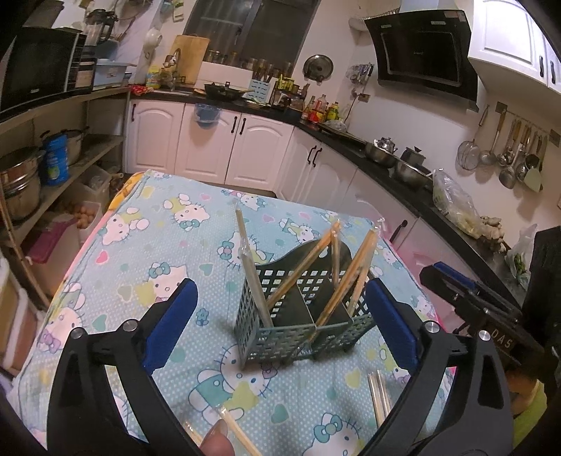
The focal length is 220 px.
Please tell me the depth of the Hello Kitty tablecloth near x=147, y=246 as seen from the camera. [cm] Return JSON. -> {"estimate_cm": 33}
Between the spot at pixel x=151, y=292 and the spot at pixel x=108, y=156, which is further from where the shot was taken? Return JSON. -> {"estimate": "spot at pixel x=108, y=156"}
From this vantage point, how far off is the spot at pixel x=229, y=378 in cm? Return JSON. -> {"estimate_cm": 21}
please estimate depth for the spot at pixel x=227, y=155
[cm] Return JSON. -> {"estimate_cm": 151}
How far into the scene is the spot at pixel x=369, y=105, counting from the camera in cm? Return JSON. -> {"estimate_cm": 151}
